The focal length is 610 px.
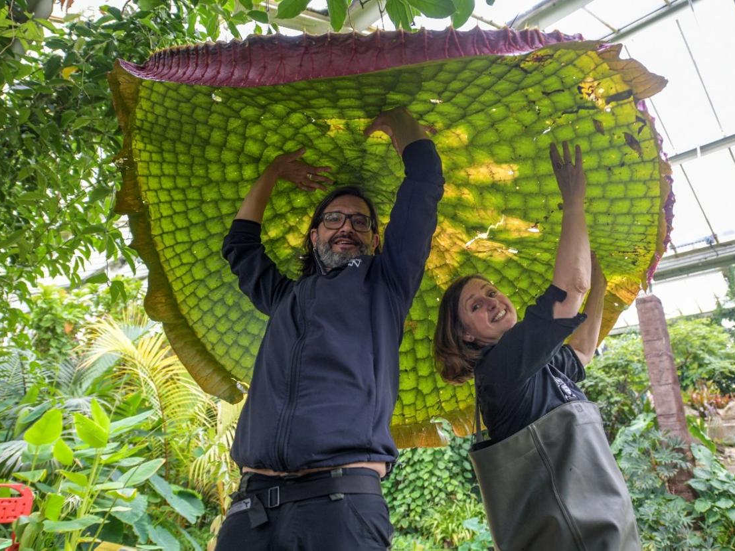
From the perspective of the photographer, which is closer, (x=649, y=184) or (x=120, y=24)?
(x=649, y=184)

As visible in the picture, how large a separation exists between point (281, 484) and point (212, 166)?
580mm

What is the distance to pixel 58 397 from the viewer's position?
3537 mm

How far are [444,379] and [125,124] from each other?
0.74 metres

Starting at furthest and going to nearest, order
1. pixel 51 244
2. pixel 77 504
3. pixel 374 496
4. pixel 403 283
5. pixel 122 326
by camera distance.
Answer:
1. pixel 122 326
2. pixel 77 504
3. pixel 51 244
4. pixel 403 283
5. pixel 374 496

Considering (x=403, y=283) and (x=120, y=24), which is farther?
(x=120, y=24)

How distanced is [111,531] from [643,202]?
104 inches

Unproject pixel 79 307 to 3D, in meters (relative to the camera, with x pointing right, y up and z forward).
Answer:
(-3.08, -0.34, 6.61)

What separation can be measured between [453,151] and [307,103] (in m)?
0.27

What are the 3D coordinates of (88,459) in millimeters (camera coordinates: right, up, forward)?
(-1258, -829, 2787)

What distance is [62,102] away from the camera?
140cm

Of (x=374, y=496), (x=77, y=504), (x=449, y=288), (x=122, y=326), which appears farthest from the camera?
(x=122, y=326)

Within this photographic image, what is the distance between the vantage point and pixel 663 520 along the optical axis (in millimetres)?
4033

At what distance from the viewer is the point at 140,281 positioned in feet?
19.9

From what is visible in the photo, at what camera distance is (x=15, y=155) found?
1445 millimetres

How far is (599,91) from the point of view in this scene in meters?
0.88

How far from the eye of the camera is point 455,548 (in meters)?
5.32

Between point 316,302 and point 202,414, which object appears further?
point 202,414

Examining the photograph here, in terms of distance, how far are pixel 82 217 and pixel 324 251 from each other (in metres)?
0.88

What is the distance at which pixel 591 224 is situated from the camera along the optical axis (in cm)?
109

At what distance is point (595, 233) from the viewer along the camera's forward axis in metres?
1.11

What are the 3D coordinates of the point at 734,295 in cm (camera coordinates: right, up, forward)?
(699, -37, 1149)

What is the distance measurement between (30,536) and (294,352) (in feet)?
5.76
